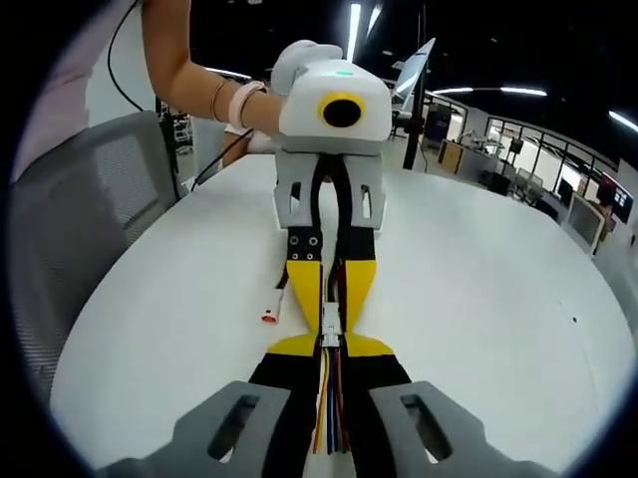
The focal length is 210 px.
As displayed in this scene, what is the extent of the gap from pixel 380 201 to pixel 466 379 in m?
0.148

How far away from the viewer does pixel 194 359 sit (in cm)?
10.0

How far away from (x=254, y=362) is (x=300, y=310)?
5.2 centimetres

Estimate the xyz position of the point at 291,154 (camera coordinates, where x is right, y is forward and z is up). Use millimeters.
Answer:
(-26, 146, 65)

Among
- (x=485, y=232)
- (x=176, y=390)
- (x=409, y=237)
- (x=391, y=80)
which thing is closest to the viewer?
(x=176, y=390)

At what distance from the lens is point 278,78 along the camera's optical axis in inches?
4.32

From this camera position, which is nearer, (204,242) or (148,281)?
(148,281)

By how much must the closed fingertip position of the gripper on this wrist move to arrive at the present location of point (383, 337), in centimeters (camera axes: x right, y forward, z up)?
(2.9, 0.4, -1.1)

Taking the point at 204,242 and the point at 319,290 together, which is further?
the point at 204,242

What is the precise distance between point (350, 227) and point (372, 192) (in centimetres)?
3.2

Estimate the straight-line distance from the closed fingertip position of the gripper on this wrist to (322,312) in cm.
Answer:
1.7

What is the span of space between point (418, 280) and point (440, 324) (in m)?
0.050

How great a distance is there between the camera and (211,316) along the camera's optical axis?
13.0 cm

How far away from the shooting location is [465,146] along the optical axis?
3.608m

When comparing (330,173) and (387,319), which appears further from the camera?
(330,173)

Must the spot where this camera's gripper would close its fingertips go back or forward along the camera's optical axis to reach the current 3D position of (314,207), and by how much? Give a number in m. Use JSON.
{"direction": "forward", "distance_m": 0.021}

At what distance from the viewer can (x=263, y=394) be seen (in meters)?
0.053

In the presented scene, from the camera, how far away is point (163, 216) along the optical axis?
22.9cm

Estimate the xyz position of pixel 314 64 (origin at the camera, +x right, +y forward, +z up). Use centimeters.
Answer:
(-0.7, 10.0, 11.5)

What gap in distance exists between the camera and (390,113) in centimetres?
11.2

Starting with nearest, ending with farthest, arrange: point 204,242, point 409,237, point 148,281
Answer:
point 148,281, point 204,242, point 409,237

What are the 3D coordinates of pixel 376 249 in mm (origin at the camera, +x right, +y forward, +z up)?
(52, 213, -8)

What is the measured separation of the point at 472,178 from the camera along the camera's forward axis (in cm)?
377.9

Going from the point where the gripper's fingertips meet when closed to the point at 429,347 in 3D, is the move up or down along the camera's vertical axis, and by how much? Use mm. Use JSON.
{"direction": "down", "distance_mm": 21}

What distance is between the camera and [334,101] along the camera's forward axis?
100 mm

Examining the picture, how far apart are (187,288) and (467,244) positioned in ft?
1.060

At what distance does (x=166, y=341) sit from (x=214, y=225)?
0.492 feet
